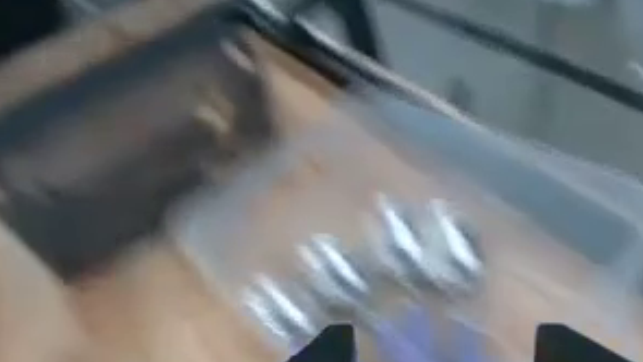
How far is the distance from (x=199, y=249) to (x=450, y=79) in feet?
6.072

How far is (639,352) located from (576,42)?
6.726 ft

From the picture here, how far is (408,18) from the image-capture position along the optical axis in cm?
264.5

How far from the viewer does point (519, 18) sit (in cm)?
241.5

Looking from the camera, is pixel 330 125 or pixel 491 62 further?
pixel 491 62

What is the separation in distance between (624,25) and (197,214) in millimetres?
2049

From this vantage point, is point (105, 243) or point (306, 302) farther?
point (105, 243)

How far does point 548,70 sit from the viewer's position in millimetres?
2101

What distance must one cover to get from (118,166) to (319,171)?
18.5 cm

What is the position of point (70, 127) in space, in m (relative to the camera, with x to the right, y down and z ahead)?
(-0.195, -0.041, 0.579)

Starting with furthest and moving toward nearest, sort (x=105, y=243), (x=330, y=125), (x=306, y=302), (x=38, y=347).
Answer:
(x=330, y=125), (x=105, y=243), (x=38, y=347), (x=306, y=302)

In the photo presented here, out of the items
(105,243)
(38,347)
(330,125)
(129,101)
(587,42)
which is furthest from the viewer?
(587,42)

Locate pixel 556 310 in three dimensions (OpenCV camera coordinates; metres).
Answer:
(0.119, 0.065, 0.342)

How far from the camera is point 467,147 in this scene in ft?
1.512

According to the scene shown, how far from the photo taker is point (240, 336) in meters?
0.396

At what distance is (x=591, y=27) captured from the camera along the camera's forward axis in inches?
87.62

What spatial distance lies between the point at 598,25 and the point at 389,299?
6.931ft

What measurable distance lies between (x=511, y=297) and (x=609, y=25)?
2099mm

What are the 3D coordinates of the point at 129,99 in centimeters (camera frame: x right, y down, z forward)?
(-15.2, -6.5, 58.8)

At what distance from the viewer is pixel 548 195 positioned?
0.381 meters

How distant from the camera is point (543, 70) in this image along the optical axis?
6.918 ft

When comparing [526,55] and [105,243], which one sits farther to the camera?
[526,55]

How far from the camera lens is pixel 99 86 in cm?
57.6
